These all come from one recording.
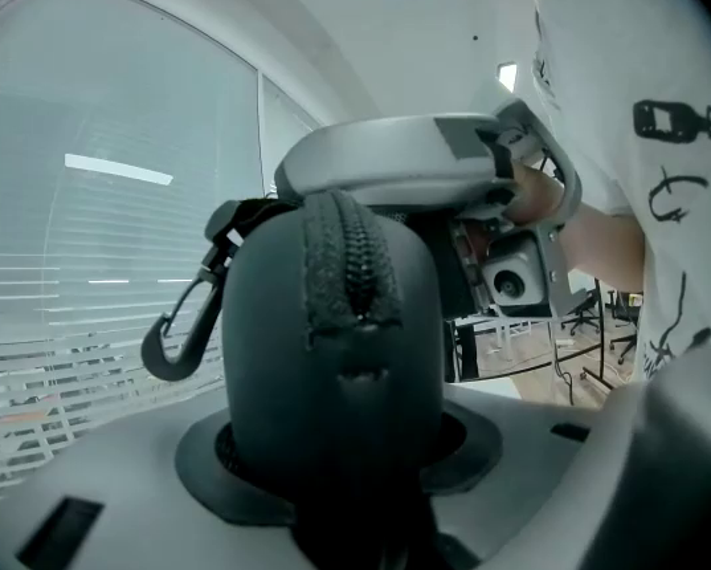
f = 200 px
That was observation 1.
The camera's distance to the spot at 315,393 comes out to 5.1 cm.
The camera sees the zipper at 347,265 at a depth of 5.6 cm.
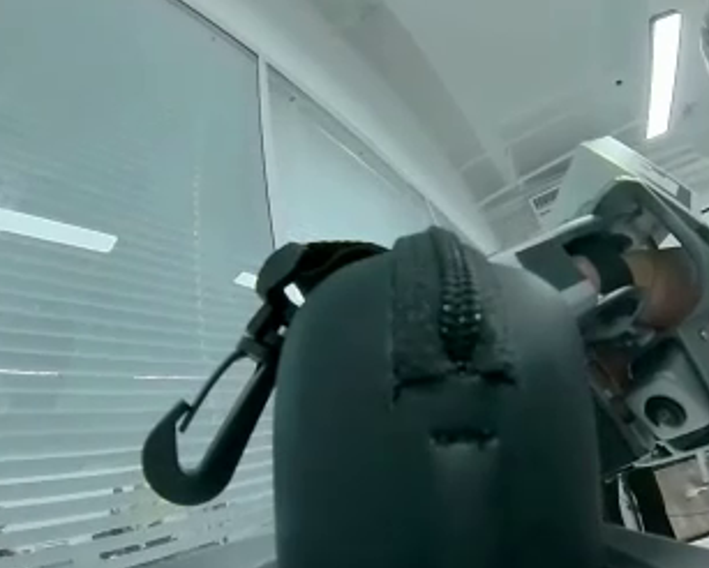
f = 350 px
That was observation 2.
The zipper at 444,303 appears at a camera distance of 6.5 cm.
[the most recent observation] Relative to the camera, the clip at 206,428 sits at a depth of 46.6 cm.
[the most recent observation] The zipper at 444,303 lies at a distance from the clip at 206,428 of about 50.0 cm.
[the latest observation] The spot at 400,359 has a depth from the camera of 6.2 cm.
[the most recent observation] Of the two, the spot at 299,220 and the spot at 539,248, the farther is the spot at 299,220.
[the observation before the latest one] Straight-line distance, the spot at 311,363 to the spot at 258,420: 2.7 cm.
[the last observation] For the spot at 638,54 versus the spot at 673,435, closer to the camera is the spot at 673,435.
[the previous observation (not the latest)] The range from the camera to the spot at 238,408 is 5.3 cm.
